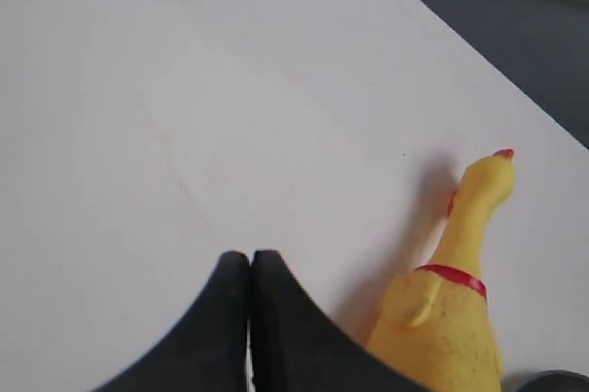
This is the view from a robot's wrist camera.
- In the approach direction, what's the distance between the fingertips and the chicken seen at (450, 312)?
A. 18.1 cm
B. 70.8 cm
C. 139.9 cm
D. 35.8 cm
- A
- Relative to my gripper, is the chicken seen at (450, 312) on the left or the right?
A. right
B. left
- A
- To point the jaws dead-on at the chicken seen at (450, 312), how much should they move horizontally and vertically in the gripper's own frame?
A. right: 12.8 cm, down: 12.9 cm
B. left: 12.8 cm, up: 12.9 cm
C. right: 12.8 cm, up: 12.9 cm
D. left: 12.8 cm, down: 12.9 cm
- A
